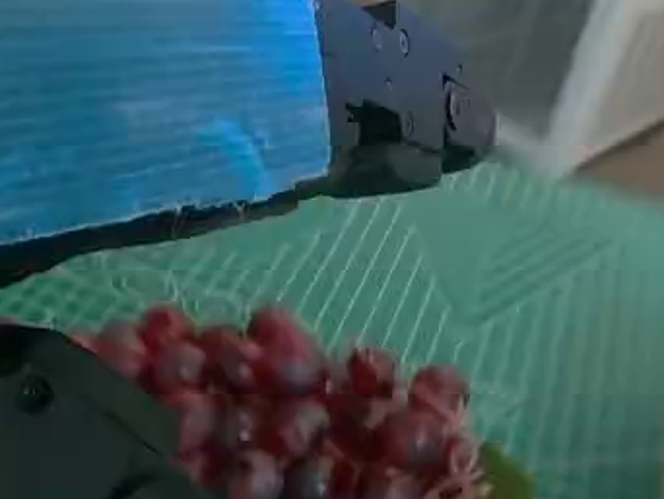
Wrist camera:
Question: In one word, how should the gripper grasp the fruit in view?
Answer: Gently

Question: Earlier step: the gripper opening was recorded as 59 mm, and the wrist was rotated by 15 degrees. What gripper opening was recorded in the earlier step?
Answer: The recorded gripper opening was 59 mm.

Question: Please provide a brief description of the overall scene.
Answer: A bunch of red grapes lies in the foreground, with dark gripper parts visible at the left and above it. The upper gripper part has a bright blue covering. The background is blurred, with a pale strip and a brown area towards the upper right.

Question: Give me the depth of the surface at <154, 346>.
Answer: approx. 209 mm

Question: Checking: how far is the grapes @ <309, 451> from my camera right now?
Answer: approx. 195 mm

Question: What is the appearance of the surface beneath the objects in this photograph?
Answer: The surface is green and marked with a pattern of pale lines.

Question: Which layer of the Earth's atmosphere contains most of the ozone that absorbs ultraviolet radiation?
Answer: Most of the ozone is contained in the stratosphere.

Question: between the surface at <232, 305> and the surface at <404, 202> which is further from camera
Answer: the surface at <404, 202>

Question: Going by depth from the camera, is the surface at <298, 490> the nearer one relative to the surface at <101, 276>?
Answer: yes

